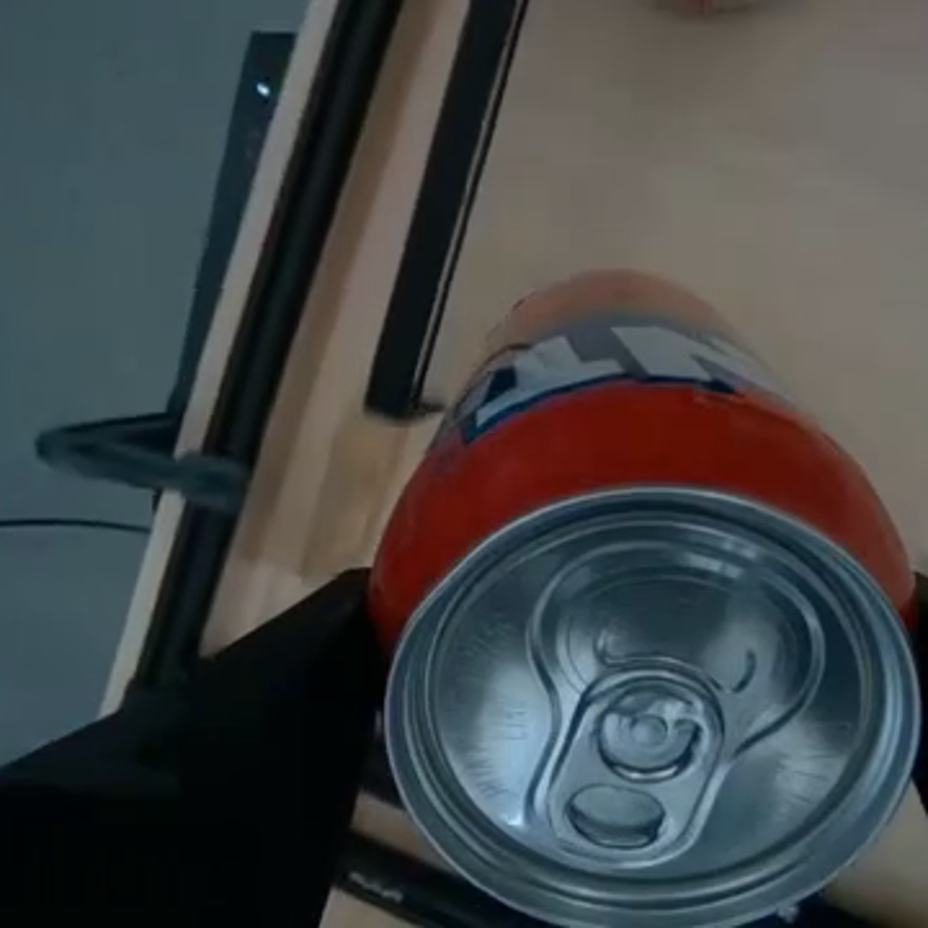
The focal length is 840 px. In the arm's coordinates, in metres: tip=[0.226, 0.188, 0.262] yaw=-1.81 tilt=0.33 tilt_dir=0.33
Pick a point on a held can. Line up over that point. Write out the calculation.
Held can: at (648, 676)
Spot straight below the gripper: (631, 617)
Error right in the image ≈ 0.004 m
Error up in the image ≈ -0.002 m
Image right, in the arm's axes = (cos(yaw), sin(yaw)) = (cos(-1.81), sin(-1.81)) = (-0.237, -0.972)
Image up, in the arm's axes = (-sin(yaw), cos(yaw)) = (0.972, -0.237)
Move = error right × image right + error up × image up = 0.004 × (-0.237, -0.972) + (-0.002) × (0.972, -0.237) = (-0.003, -0.003) m
New position = tip + move = (0.226, 0.188) + (-0.003, -0.003) = (0.223, 0.185) m
Distance to move = √((-0.003)² + (-0.003)²) = 0.004 m
Lined up before the move (within 0.02 m)? 0.004 < 0.02, so yes
